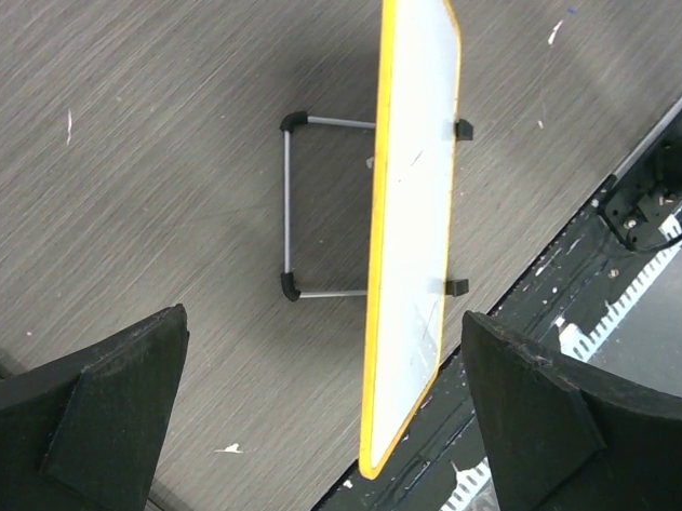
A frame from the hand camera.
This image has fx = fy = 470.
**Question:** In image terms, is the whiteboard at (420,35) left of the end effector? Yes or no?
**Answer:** no

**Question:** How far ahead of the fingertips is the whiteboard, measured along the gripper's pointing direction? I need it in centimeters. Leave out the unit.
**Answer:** 19.1

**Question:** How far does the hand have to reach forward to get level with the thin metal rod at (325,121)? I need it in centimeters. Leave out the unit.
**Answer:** 26.7

